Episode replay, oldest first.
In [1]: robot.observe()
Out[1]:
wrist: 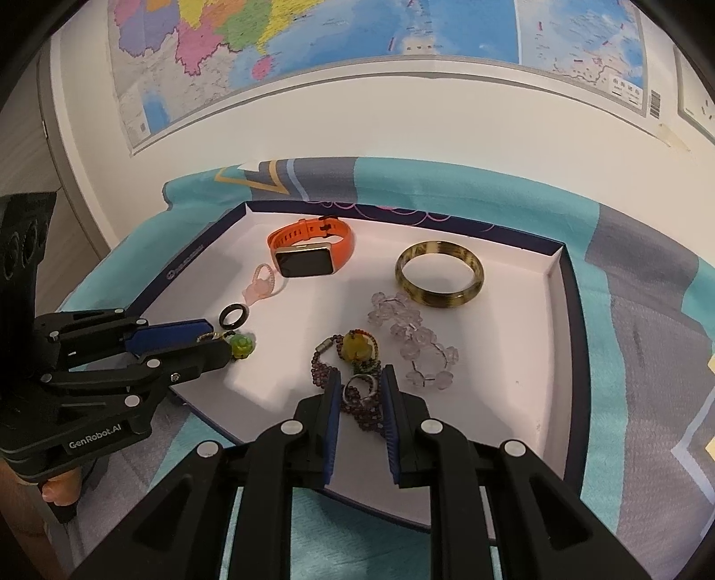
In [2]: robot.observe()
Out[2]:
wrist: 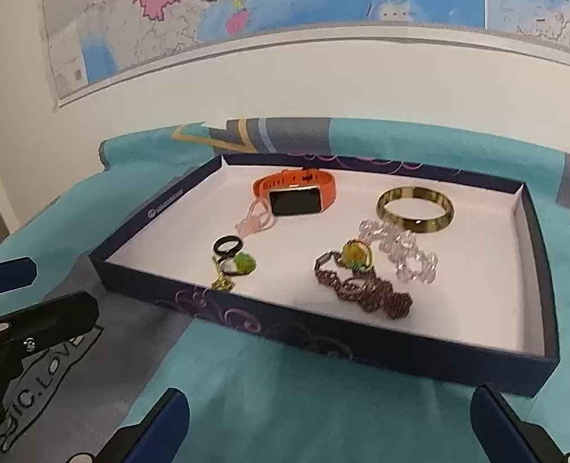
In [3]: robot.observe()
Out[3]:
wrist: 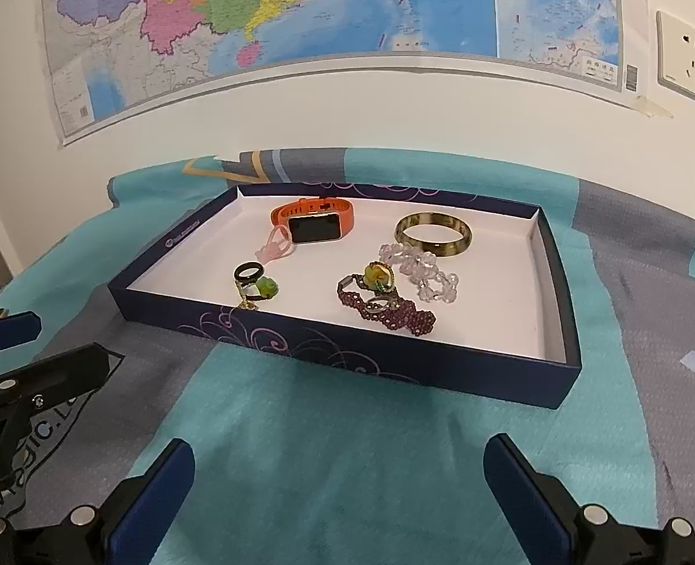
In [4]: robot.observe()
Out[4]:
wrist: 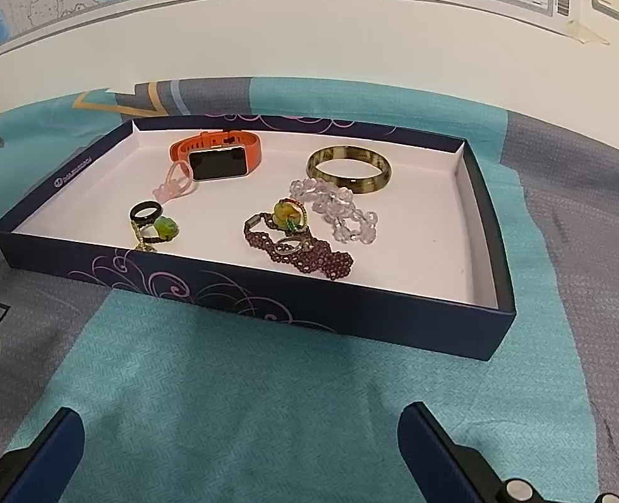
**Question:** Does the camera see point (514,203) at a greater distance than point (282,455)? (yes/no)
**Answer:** Yes

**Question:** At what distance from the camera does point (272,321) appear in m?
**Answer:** About 0.177 m

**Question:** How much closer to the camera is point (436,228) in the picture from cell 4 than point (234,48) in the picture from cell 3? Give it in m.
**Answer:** 0.123 m

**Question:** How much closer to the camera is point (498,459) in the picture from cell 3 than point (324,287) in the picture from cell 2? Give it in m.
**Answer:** 0.116 m

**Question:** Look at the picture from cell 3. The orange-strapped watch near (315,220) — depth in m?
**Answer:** About 0.283 m

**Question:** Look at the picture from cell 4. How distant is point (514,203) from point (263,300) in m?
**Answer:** About 0.209 m

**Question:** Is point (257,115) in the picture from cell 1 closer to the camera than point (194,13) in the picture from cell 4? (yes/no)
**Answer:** Yes

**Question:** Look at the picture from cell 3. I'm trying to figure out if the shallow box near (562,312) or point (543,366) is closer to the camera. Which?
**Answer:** Point (543,366)

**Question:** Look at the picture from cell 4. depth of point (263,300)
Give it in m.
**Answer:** About 0.168 m

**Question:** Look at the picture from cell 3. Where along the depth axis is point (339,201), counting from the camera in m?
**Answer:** About 0.326 m

